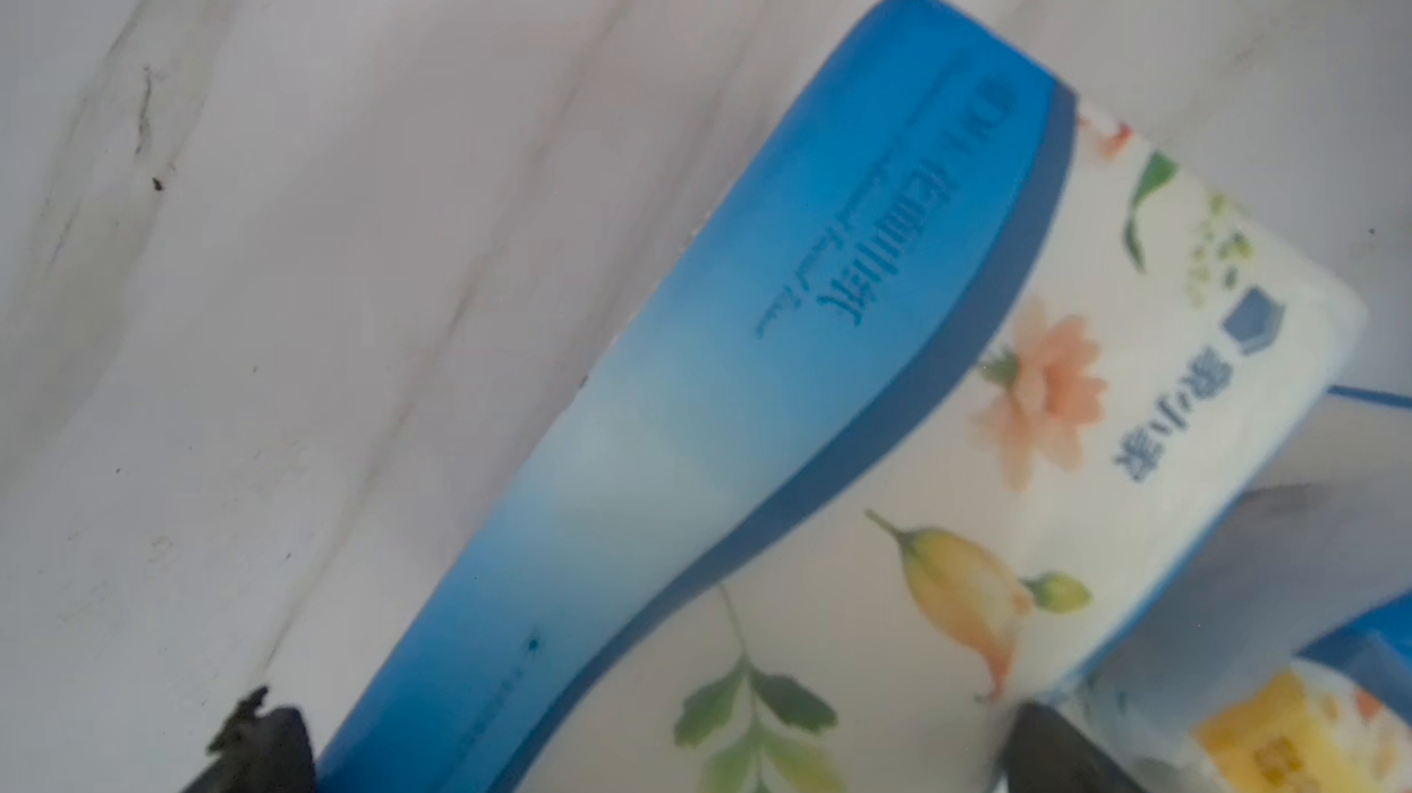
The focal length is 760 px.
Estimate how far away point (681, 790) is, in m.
0.09
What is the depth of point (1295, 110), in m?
0.17
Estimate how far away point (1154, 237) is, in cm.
7.9
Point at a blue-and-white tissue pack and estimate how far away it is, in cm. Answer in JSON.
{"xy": [979, 350], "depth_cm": 8.2}
